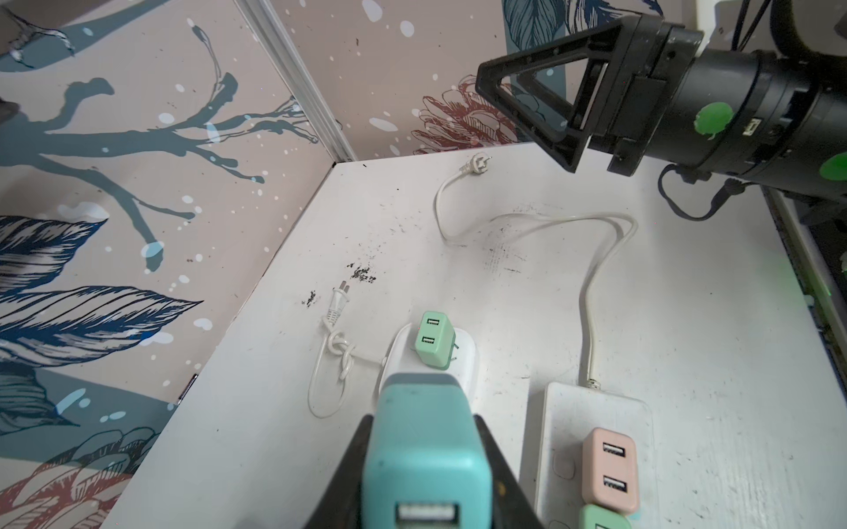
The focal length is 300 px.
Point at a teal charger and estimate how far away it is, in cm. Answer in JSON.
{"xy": [428, 471], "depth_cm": 5.8}
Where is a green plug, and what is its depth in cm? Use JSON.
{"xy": [436, 335], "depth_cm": 28.4}
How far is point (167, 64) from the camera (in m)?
0.45
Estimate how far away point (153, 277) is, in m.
0.44
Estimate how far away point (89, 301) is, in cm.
38.5
